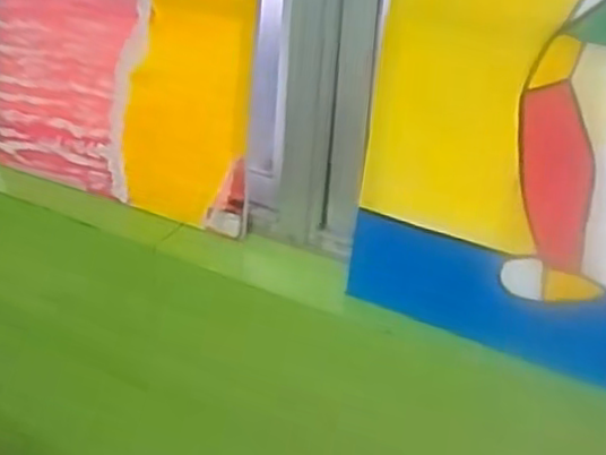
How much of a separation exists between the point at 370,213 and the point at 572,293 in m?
0.265

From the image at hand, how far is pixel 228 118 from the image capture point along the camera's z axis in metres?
1.159

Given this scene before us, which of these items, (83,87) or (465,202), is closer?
(465,202)

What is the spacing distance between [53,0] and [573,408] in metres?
1.025

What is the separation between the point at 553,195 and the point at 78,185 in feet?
2.634

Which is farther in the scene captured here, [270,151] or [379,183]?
[270,151]

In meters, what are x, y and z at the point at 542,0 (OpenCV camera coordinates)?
(0.259, -0.247, 0.844)

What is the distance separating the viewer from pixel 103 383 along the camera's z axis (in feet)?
5.988

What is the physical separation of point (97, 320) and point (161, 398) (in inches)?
9.04

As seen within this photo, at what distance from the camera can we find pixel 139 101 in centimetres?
119.9

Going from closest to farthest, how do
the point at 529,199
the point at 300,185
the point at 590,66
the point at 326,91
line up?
the point at 590,66 < the point at 529,199 < the point at 326,91 < the point at 300,185

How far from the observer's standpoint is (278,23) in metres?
1.124

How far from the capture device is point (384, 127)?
99.4 centimetres

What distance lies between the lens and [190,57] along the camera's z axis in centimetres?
113.0

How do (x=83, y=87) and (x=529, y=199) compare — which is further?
(x=83, y=87)

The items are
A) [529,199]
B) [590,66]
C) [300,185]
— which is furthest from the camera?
[300,185]

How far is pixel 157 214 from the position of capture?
1.264 m

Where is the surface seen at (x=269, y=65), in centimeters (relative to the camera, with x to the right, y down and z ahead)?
(-5.1, -24.9, 117.0)

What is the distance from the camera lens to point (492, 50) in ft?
2.920

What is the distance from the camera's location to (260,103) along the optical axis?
1193 mm

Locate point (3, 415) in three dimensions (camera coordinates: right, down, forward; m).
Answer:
(-0.711, 0.444, 1.847)

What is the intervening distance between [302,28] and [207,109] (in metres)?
0.201

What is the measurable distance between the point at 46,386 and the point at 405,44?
51.60 inches
